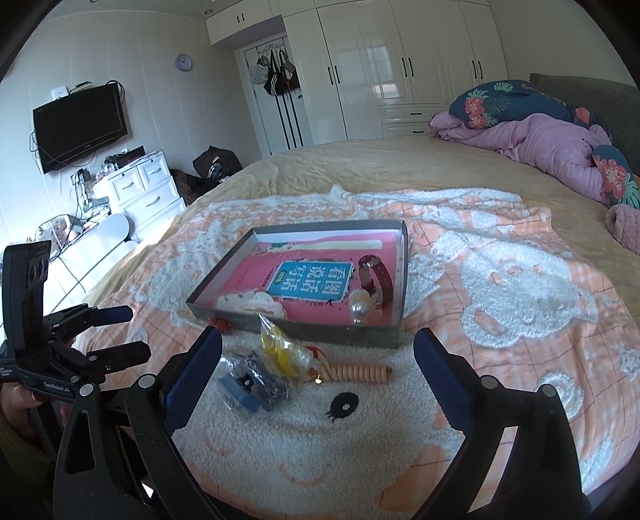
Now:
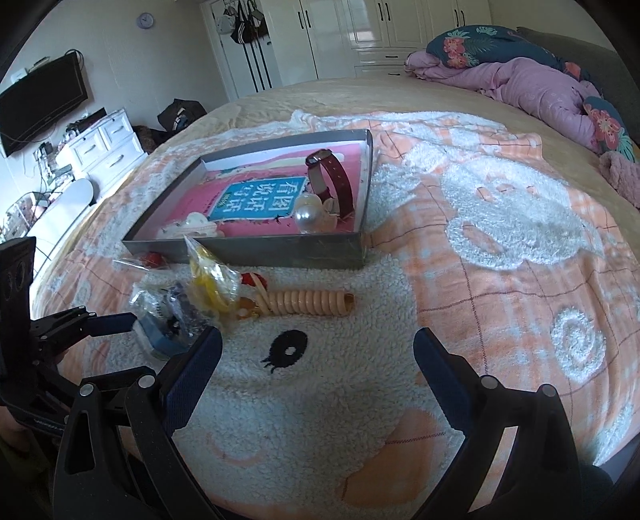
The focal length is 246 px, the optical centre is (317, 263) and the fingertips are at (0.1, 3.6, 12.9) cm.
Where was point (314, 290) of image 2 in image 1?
[364, 365]
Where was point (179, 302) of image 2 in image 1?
[259, 369]
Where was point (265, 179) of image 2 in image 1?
[315, 261]
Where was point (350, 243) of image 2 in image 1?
[391, 332]
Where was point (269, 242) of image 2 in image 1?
[331, 328]
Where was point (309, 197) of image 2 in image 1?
[360, 292]
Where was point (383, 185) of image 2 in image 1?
[415, 275]
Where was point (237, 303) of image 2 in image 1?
[306, 372]
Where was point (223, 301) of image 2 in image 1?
[294, 369]
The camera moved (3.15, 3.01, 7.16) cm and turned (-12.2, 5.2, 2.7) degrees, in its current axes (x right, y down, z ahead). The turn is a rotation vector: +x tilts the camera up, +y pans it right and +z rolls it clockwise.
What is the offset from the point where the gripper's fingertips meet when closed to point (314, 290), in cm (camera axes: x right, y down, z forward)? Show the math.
Match in image 1: (364, 365)
Lens distortion: too large to triangulate
Depth by eye ≈ 17.8 cm
Right of the camera = (x − centre x) × depth / focal length = (314 − 317) × 17.8 / 246 = -0.2 cm
Down from the camera = (y − centre y) × depth / focal length = (290 − 263) × 17.8 / 246 = 2.0 cm
From the fingertips = (right, down, depth) − fingertips = (-0.2, 2.0, 17.8) − (0.1, 3.6, 12.9) = (-0.3, -1.6, 4.9) cm
Between the fingers? no
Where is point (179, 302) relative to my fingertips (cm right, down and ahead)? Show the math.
Match in image 1: (259, 369)
Lens distortion: too large to triangulate
Depth by eye ≈ 17.2 cm
Right of the camera ≈ -11.1 cm
Down from the camera ≈ 3.1 cm
From the fingertips = (right, down, depth) − fingertips = (-11.1, 3.1, 17.2) − (0.1, 3.6, 12.9) = (-11.2, -0.5, 4.3) cm
Between the fingers? no
